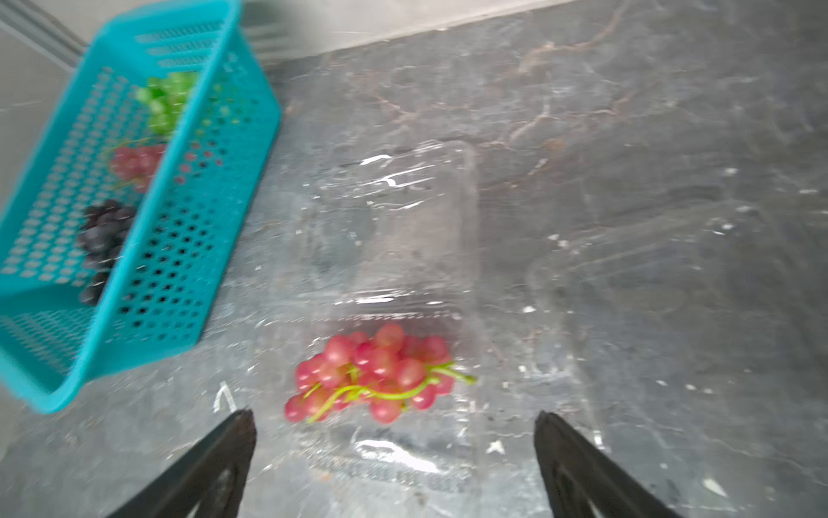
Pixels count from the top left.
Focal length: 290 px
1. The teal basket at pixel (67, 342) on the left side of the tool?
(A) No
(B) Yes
B
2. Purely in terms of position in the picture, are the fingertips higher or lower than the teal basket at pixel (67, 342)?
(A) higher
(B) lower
B
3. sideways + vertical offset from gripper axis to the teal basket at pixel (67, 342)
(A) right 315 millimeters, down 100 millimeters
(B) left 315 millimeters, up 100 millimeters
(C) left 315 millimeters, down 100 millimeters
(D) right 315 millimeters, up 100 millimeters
C
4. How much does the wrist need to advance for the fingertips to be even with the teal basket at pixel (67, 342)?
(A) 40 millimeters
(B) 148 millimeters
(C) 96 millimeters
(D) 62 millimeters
B
